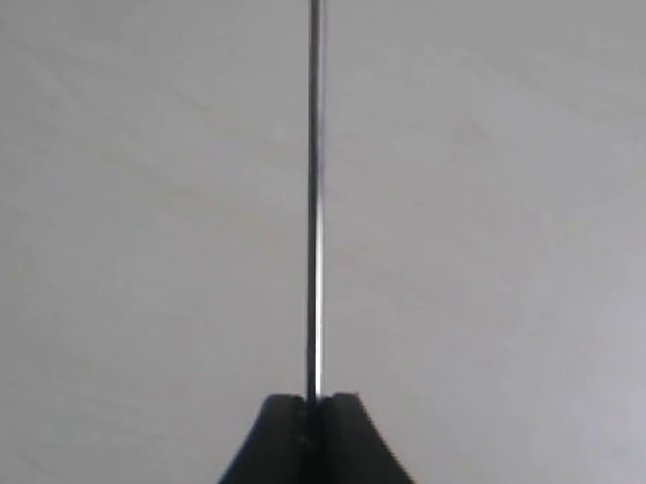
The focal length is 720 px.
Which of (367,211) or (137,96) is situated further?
(367,211)

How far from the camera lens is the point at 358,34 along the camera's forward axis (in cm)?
29.4

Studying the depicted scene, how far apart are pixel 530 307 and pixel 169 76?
183mm

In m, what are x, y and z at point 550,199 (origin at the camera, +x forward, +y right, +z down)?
(0.318, 0.100, -0.018)

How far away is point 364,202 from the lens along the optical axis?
301mm

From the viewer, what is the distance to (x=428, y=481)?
0.317 metres

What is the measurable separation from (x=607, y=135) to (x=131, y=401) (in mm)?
233

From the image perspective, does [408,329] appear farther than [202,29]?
Yes

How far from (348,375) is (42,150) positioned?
0.153 metres

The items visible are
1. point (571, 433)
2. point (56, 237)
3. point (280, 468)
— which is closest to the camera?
point (280, 468)

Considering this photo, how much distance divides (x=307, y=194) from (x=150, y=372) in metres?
0.097

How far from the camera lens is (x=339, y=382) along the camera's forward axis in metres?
0.305

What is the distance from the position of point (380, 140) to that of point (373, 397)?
11.0 centimetres

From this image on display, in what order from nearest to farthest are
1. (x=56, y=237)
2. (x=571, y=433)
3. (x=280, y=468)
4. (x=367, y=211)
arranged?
(x=280, y=468) → (x=56, y=237) → (x=367, y=211) → (x=571, y=433)

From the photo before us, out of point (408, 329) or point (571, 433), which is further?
point (571, 433)

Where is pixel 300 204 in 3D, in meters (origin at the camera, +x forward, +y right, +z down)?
(0.295, -0.009, -0.016)

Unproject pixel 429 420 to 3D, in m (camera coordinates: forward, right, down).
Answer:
(0.315, 0.047, 0.079)

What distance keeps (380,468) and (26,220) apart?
22.4 centimetres

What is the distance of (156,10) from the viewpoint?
0.277m

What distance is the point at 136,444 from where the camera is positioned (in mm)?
290

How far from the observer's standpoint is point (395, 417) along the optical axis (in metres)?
0.312

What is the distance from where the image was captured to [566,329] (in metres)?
0.326

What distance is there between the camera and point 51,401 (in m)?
0.283
